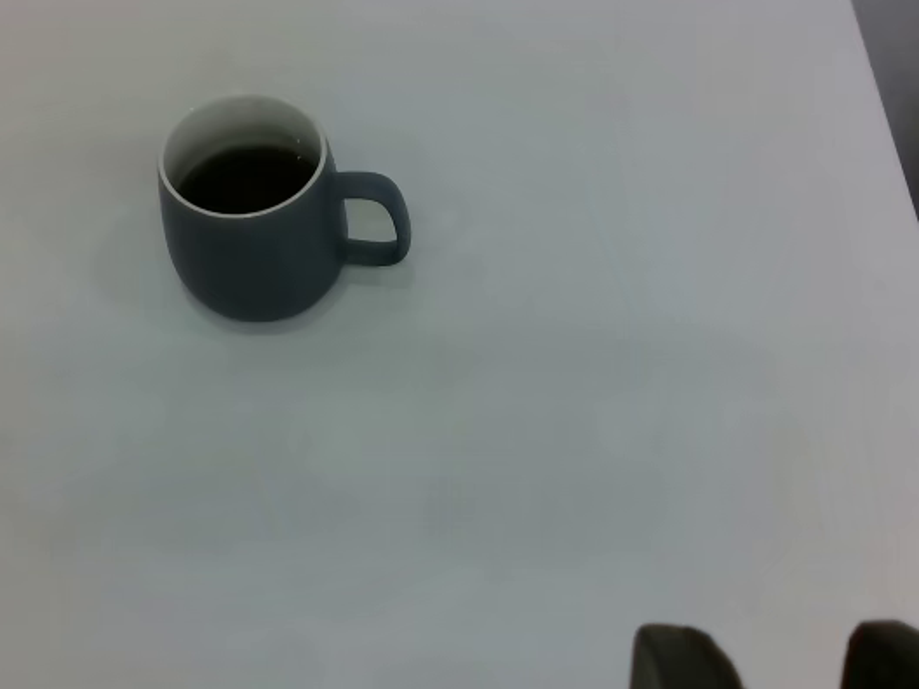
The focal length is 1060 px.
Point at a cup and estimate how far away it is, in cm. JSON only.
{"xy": [249, 253], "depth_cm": 52.2}
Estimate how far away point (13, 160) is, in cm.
64.7
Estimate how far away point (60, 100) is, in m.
0.67
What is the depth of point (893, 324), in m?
0.59
